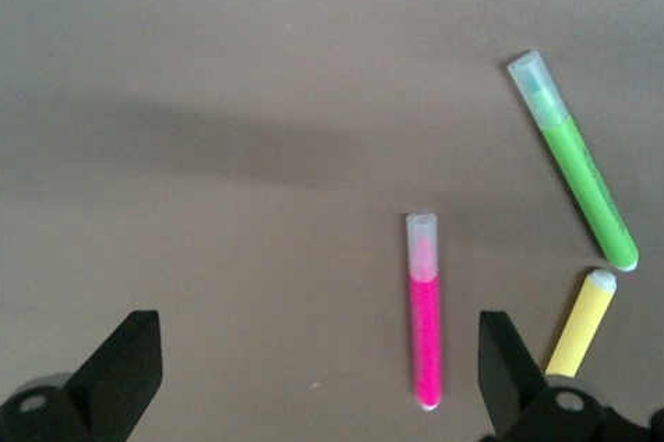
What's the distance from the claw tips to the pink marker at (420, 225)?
It measures 0.13 meters.
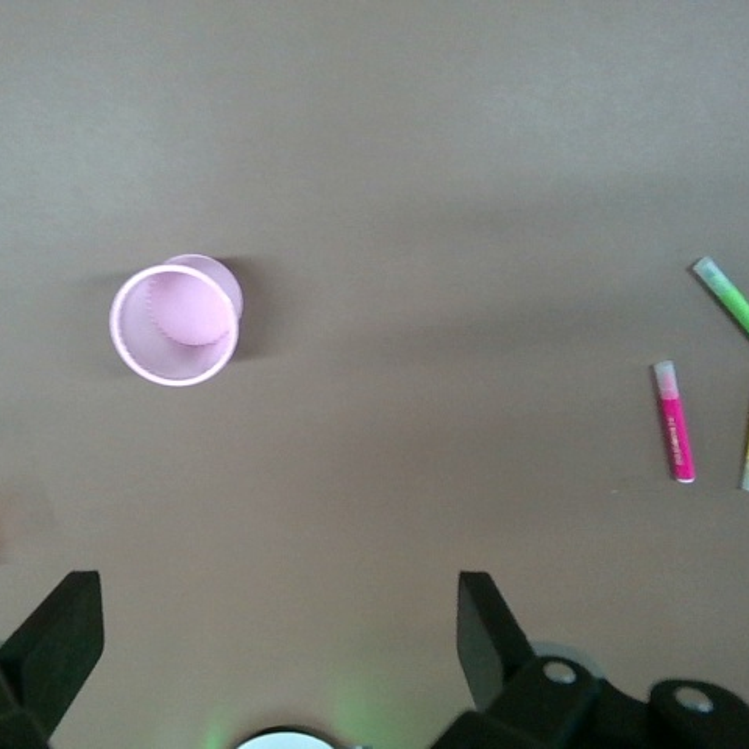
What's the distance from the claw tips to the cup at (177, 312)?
It measures 0.40 meters.
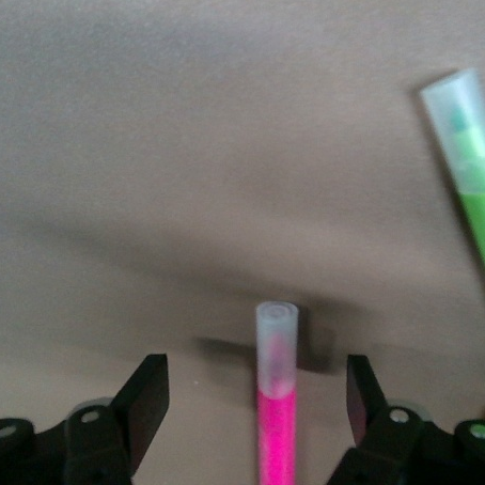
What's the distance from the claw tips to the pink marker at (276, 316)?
It measures 0.03 meters.
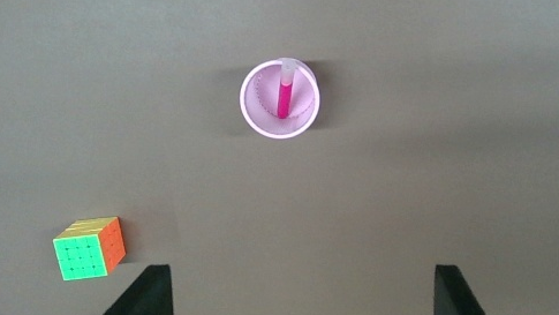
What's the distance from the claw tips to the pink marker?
It measures 0.37 meters.
